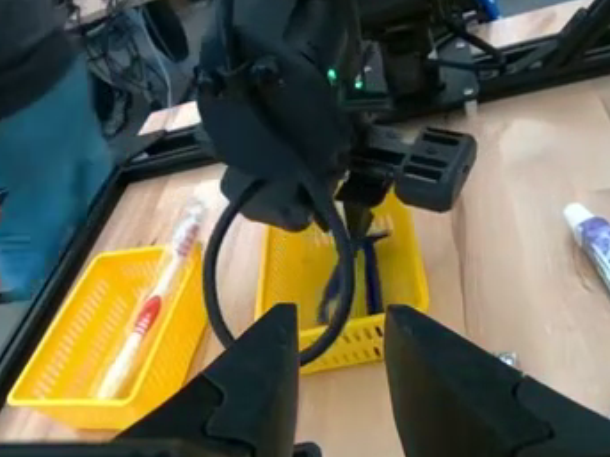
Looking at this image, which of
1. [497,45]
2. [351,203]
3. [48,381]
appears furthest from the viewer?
[497,45]

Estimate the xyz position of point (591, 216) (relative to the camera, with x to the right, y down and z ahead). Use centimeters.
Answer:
(19.7, -0.9, 40.1)

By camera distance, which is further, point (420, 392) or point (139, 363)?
point (139, 363)

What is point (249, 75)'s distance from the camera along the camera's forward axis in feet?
0.747

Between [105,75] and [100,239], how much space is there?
262.3cm

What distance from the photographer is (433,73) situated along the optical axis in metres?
0.585

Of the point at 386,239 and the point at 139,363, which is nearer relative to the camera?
the point at 139,363

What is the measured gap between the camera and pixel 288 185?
269 millimetres

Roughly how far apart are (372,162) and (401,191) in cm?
2.9

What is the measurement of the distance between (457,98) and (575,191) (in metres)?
0.168

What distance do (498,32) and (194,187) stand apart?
0.398 m

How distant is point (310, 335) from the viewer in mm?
366

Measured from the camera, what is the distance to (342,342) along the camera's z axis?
37.0cm

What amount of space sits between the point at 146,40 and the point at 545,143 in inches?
105.28

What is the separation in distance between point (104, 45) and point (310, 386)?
9.496 feet

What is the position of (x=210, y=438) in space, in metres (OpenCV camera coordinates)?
(-0.010, 0.022, 0.060)

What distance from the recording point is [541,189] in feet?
1.530

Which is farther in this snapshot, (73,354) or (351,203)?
(73,354)

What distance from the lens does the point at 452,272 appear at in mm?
430

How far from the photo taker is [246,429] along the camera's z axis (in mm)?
63

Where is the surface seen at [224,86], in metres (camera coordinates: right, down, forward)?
(-0.032, -0.057, 0.230)

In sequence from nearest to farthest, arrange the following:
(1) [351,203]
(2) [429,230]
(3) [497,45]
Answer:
(1) [351,203] < (2) [429,230] < (3) [497,45]

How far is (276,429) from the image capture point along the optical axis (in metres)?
0.078
